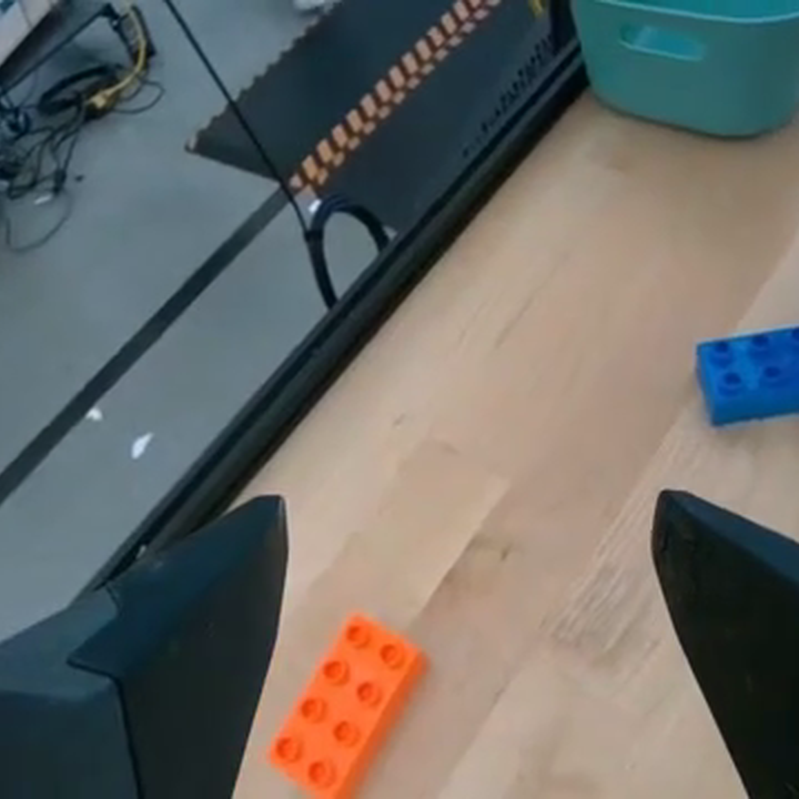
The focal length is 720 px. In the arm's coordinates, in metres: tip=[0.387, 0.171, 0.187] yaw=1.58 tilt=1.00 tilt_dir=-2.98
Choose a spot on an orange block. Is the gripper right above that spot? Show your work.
Orange block: pixel (345, 704)
Where the gripper would land: (563, 761)
Offset right in the image ~ -0.077 m
Offset up in the image ~ 0.020 m
Image right, in the arm's axes = (cos(yaw), sin(yaw)) = (cos(1.58), sin(1.58)) = (-0.009, 1.000)
Image up, in the arm's axes = (-sin(yaw), cos(yaw)) = (-1.000, -0.009)
Move = offset right * image right + offset up * image up = -0.077 * (-0.009, 1.000) + 0.020 * (-1.000, -0.009) = (-0.019, -0.077) m
Goal = tip + move = (0.387, 0.171) + (-0.019, -0.077) = (0.368, 0.094) m
Distance to move = sqrt((-0.019)**2 + (-0.077)**2) = 0.079 m
Lined up (within 0.02 m)? 0.079 >= 0.02, so no
